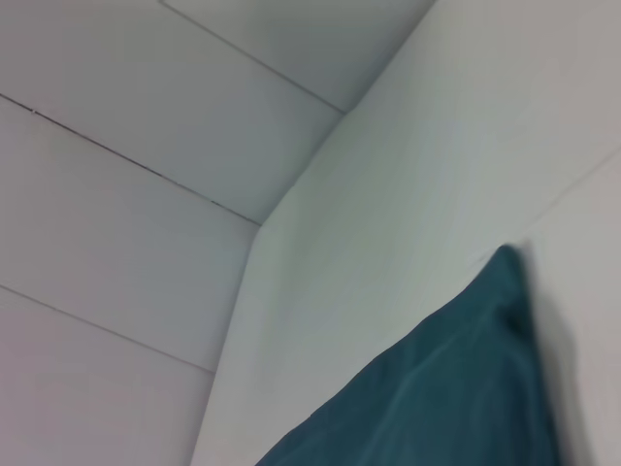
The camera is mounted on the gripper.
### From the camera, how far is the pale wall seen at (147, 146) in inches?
47.2 inches

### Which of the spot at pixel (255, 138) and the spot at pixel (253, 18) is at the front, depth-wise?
The spot at pixel (253, 18)

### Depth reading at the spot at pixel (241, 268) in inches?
49.0 inches

